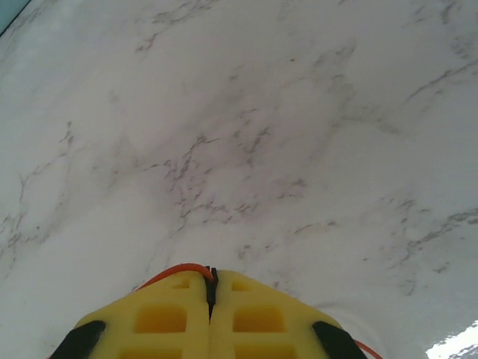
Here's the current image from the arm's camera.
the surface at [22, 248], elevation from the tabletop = 0.0 cm.
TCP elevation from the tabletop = 7.3 cm.
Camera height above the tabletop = 16.3 cm.
